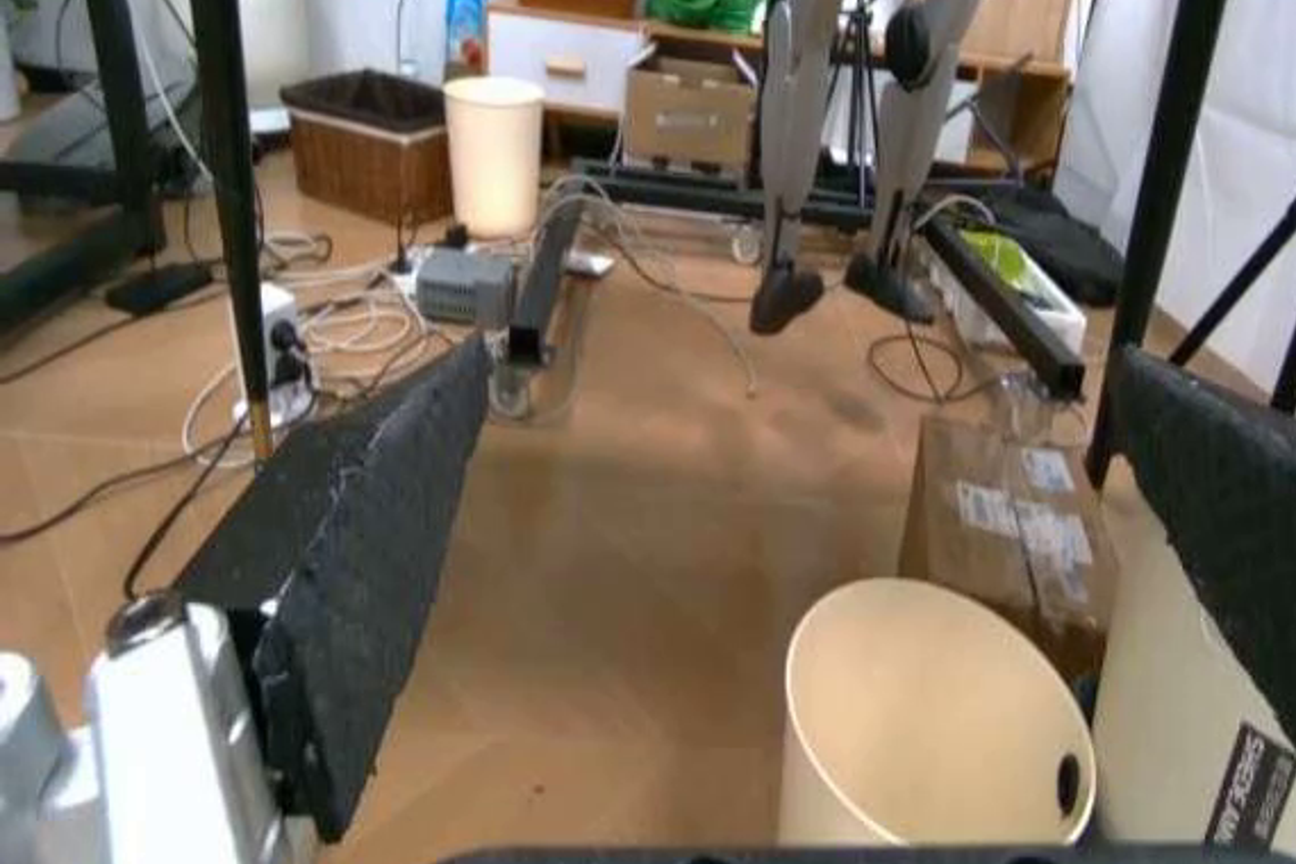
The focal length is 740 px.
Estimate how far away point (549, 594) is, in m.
0.984
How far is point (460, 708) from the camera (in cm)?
83.1
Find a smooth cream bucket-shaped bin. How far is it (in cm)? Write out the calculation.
Location: (492, 110)
Opposite edges: (451, 156), (540, 156)
Apparent span = 540 − 451 = 89 px
True span ≈ 21.4 cm
Depth = focal length × true span ÷ apparent span = 740 × 21.4 ÷ 89 = 177.9 cm
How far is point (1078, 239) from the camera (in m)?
2.109
